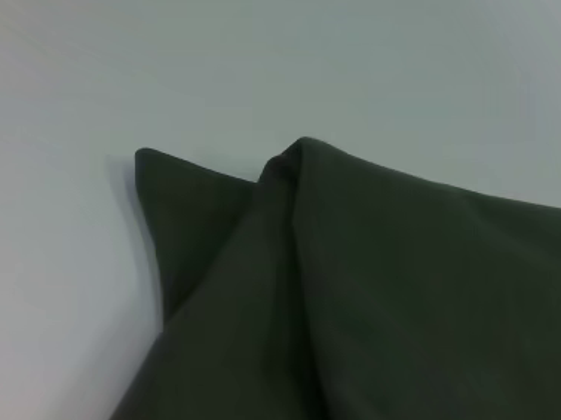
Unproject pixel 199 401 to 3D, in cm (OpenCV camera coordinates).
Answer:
(-2.1, 4.9, 23.7)

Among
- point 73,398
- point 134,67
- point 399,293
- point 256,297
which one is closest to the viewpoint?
point 73,398

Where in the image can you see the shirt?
(371, 349)

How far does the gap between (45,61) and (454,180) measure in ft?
0.62

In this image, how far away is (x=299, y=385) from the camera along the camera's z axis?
257mm

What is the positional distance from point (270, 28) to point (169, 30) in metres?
0.07

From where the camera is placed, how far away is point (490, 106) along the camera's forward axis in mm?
502

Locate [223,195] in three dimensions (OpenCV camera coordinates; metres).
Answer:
(-0.020, -0.005, 0.321)

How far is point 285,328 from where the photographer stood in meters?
0.27

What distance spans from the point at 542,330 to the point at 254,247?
12.1 centimetres

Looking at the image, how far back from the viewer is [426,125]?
453 millimetres

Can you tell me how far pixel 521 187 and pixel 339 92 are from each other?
9.8 centimetres

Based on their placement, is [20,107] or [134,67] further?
[134,67]

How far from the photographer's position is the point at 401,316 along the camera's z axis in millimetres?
309

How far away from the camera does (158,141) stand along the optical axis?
0.35m

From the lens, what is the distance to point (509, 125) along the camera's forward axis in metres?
0.49

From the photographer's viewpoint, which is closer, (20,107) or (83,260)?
(83,260)

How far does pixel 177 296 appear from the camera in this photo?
28.3 centimetres
